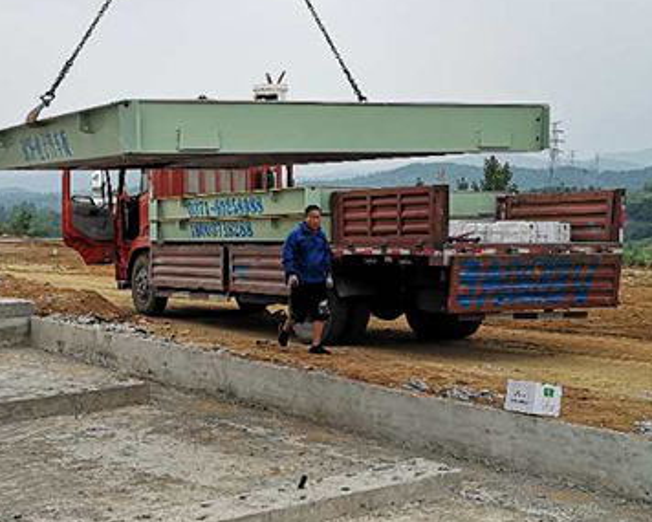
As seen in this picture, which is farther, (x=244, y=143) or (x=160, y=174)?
(x=160, y=174)

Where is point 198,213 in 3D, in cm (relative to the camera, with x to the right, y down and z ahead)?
(-174, -65, 1434)

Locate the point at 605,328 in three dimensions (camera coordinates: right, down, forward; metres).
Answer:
(3.85, 0.94, 14.85)

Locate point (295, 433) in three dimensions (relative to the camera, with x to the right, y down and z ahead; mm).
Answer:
(-262, 1495, 9074)

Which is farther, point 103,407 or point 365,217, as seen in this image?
point 365,217

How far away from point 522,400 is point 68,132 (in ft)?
14.0

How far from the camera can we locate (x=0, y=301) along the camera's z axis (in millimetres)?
14138

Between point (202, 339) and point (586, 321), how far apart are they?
19.1ft

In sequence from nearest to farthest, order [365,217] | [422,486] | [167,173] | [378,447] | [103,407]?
[422,486], [378,447], [103,407], [365,217], [167,173]

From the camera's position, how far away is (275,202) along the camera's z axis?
505 inches

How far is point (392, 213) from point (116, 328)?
12.9ft

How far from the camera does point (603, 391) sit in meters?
9.97

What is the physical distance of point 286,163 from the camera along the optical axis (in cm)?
1208

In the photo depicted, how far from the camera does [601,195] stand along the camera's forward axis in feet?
39.8

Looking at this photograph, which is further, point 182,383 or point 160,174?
point 160,174

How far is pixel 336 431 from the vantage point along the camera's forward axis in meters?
9.13

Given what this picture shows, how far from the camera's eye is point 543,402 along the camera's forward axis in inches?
295

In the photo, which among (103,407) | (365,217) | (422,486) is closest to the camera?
(422,486)

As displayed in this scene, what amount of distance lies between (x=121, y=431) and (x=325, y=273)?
10.7 ft

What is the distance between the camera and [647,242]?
39.1 metres

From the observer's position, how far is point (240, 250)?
13.6m

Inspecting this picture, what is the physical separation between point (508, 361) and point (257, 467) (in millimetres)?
4908

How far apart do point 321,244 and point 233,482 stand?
445cm
